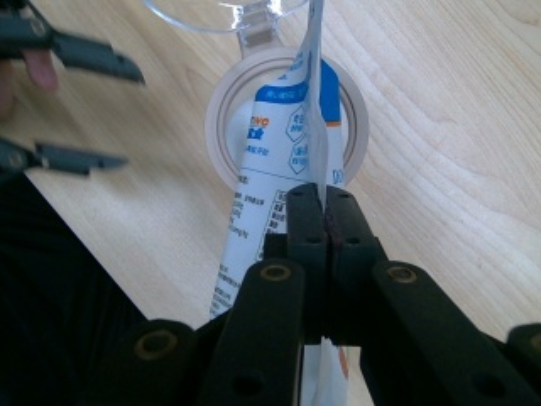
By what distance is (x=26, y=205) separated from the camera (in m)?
0.31

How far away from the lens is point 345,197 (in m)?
0.11

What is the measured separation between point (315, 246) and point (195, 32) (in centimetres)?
24.0

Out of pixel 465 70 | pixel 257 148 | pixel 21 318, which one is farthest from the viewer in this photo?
pixel 21 318

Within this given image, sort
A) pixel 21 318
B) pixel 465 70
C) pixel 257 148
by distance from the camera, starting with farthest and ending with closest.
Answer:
pixel 21 318
pixel 465 70
pixel 257 148

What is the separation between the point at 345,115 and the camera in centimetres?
17.6

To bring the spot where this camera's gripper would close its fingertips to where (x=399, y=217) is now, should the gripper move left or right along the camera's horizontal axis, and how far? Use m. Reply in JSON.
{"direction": "right", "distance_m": 0.082}

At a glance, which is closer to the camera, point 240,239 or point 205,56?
point 240,239

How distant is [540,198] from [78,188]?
0.34 meters

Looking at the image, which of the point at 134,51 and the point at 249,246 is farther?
the point at 134,51

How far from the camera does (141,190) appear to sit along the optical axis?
270 millimetres

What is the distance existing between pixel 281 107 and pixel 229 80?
2.05 inches

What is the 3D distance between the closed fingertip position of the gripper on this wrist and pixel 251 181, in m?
0.04

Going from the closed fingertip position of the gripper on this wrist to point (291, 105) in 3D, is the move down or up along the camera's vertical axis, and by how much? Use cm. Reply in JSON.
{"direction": "up", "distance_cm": 4.2}

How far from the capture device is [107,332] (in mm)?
322

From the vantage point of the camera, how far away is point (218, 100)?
17.5 cm

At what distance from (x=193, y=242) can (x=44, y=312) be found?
144 millimetres

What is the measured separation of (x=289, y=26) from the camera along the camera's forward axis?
266mm

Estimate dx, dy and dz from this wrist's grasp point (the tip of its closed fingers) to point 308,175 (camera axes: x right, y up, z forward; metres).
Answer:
(0.001, 0.017, 0.028)

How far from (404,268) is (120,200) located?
0.783 ft

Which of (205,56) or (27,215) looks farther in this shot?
(27,215)

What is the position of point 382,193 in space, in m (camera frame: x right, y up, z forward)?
(0.083, 0.007, 0.267)

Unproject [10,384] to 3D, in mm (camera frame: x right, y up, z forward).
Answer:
(-192, -135, 279)

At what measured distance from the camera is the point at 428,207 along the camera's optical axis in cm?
26.6

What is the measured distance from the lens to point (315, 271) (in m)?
0.08

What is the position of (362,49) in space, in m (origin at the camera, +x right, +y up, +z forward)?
(0.068, 0.112, 0.265)

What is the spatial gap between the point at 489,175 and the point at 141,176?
0.840ft
